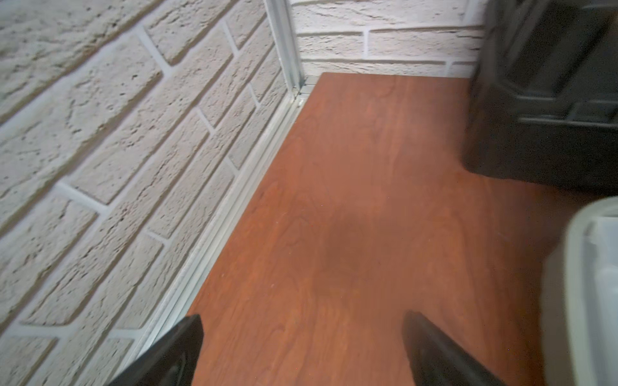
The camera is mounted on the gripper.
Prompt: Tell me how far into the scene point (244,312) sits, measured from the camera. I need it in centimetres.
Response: 25.6 centimetres or so.

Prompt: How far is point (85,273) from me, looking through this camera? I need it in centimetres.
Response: Approximately 22.6 centimetres.

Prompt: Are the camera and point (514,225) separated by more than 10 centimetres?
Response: Yes.

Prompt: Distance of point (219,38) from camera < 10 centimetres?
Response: No.

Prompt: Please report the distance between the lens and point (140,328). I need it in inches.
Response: Estimated at 11.8 inches.

